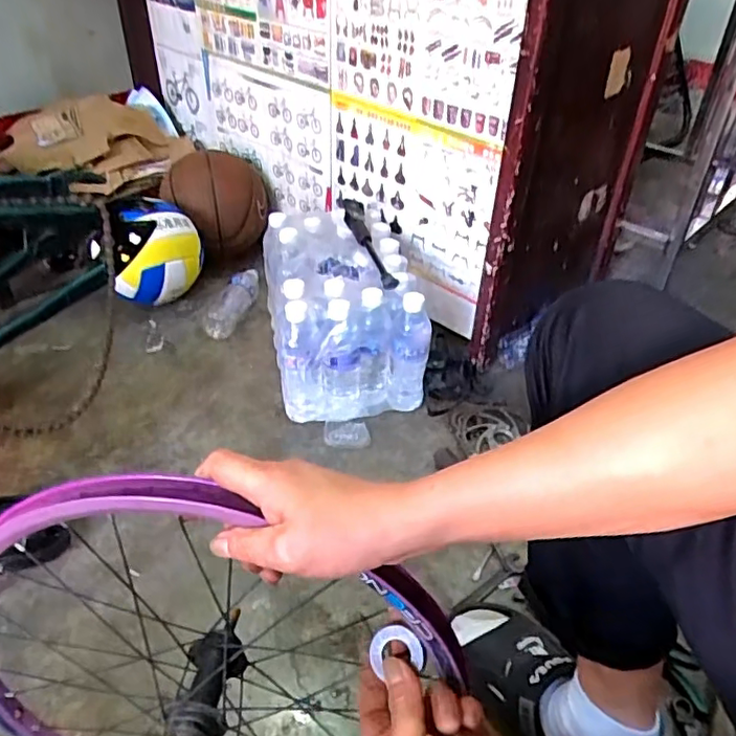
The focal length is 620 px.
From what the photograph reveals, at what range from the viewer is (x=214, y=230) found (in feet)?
4.368

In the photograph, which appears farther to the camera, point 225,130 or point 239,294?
point 225,130

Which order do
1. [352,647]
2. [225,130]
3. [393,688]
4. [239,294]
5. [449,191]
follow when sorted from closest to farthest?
[393,688] → [352,647] → [449,191] → [239,294] → [225,130]

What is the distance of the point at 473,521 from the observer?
0.353 meters

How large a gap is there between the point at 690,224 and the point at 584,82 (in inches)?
19.30

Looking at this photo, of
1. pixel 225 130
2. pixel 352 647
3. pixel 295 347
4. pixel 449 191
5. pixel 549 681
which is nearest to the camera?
pixel 549 681

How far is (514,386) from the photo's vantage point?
1.116m

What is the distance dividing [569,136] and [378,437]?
57.6cm

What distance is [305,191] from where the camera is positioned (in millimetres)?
1316

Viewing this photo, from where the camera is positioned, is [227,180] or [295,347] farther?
[227,180]

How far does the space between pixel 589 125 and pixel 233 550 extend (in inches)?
37.64

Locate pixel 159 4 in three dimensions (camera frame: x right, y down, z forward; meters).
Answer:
(-0.453, -0.790, 1.362)

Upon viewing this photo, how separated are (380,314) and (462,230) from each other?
0.815ft

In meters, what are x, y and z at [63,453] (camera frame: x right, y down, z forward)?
(-0.491, 0.138, 0.997)

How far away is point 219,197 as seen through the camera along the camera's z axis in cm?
132.7

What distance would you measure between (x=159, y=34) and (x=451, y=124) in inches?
32.64

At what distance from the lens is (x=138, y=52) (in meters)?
1.503

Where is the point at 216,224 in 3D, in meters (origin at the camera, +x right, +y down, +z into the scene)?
(-0.324, -0.306, 1.328)

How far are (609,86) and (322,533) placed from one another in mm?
971

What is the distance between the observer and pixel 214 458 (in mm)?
399

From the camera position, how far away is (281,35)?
1.162 meters

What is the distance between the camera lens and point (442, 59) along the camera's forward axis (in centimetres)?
96.5
